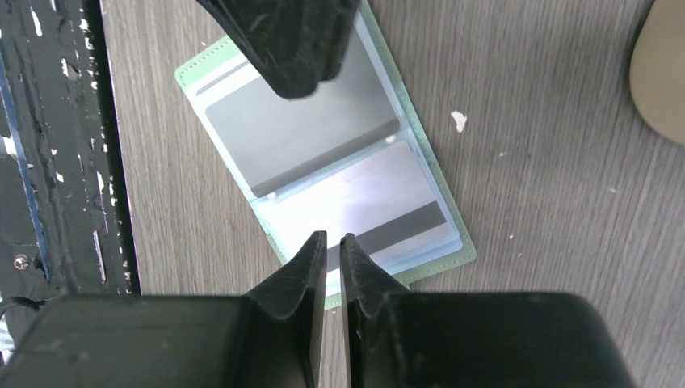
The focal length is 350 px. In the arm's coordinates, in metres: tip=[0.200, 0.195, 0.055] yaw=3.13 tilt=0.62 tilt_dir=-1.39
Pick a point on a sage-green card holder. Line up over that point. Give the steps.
Sage-green card holder: at (329, 158)
Where the gripper would land: (342, 211)
Gap right in the picture ≈ -0.007 m
Gap up in the picture ≈ 0.028 m
Picture right, in the arm's axes = (cos(yaw), sin(yaw)) = (cos(3.13), sin(3.13)) = (-1.000, 0.012)
Picture up, in the arm's axes = (-sin(yaw), cos(yaw)) = (-0.012, -1.000)
Move = gap right * picture right + gap up * picture up = -0.007 * (-1.000, 0.012) + 0.028 * (-0.012, -1.000) = (0.007, -0.028) m
New position = tip + move = (0.200, 0.195) + (0.007, -0.028) = (0.207, 0.167) m
Distance to move = sqrt(0.007^2 + (-0.028)^2) = 0.029 m
Lined up to begin with (within 0.02 m)? 0.029 >= 0.02, so no
